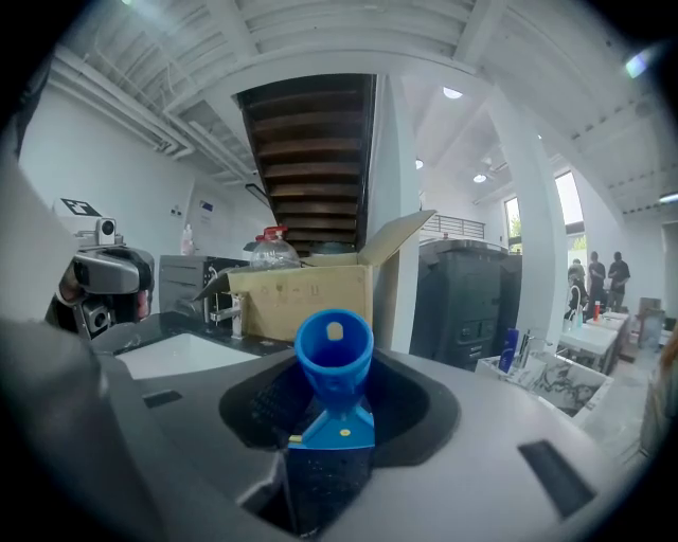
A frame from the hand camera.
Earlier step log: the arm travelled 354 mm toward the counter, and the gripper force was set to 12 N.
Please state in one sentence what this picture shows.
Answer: The picture shows a wide-angle view from a gripper-mounted camera of a bright indoor space, with a blue cup-shaped object in the foreground and an open cardboard box behind it.
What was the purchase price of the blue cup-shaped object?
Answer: The photo cannot show its price.
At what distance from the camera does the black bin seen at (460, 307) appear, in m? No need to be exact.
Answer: The black bin seen at (460, 307) sits about 0.7 m away.
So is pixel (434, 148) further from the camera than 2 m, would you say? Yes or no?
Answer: Yes.
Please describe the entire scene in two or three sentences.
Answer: The scene is a white-walled interior with exposed pipes and beams overhead and the underside of a dark staircase at the centre. A blue cup-shaped object stands in front of an open cardboard box, with a sink to the left and another basin to the right. Several people are standing in the background on the right, near tall windows.
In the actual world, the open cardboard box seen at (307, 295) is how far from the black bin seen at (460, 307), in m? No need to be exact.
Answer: Around 0.8 m.
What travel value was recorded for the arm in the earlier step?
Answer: The recorded arm travel was 354 mm.
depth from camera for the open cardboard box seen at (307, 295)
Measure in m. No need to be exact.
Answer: I'd say 0.5 m.
